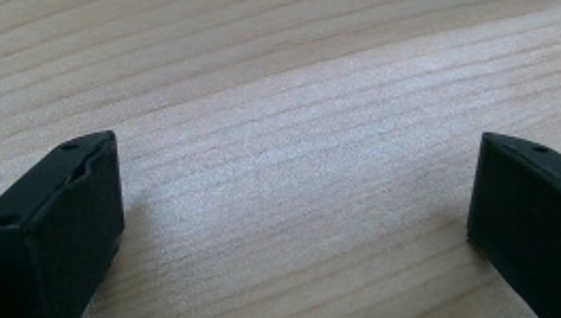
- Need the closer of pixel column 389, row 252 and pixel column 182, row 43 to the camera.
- pixel column 389, row 252
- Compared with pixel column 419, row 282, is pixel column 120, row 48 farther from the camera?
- yes
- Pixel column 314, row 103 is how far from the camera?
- 11.9 cm
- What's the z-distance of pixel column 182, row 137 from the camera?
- 11.3 cm
